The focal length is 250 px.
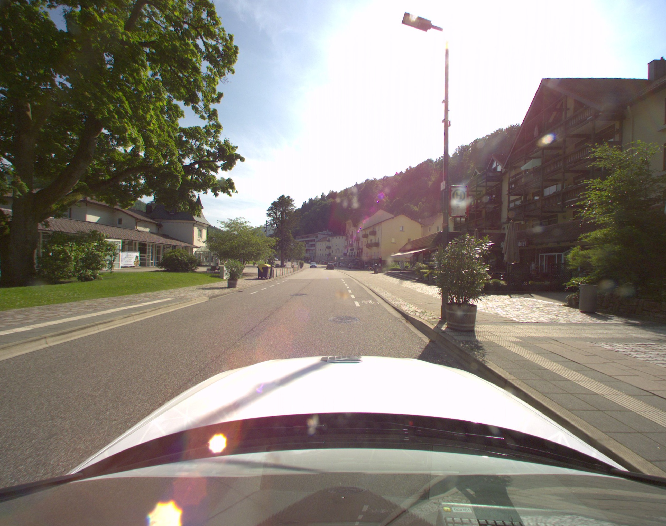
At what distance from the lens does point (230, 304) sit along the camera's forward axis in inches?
369

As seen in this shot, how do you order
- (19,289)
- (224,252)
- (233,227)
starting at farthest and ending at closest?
(224,252)
(233,227)
(19,289)

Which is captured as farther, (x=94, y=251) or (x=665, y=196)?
(x=94, y=251)

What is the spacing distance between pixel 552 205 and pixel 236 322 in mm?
25544

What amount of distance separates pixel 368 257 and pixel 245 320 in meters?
61.4

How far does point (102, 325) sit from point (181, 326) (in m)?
1.68

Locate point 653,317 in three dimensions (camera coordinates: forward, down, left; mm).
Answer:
(6102, 1359, -7743)

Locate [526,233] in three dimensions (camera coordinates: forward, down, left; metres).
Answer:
(22.22, -2.49, -16.84)

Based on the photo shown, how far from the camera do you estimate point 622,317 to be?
255 inches

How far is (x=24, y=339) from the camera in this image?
4.49 metres

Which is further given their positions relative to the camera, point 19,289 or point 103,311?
point 19,289

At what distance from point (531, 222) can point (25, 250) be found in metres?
36.6

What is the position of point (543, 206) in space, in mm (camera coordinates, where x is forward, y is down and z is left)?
(21272, -4667, -17596)

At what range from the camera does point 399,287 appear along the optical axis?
1522 cm

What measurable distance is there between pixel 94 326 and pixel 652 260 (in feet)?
48.8

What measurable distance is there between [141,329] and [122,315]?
1.09 metres

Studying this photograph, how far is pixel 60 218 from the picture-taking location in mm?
13141

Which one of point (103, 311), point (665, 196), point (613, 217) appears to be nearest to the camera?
point (665, 196)

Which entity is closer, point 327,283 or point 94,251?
point 94,251

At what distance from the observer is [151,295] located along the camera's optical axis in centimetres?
1061

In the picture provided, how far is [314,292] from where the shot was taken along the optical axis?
13.1m

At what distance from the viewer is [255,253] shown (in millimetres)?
24569

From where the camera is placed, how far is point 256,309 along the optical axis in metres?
8.33
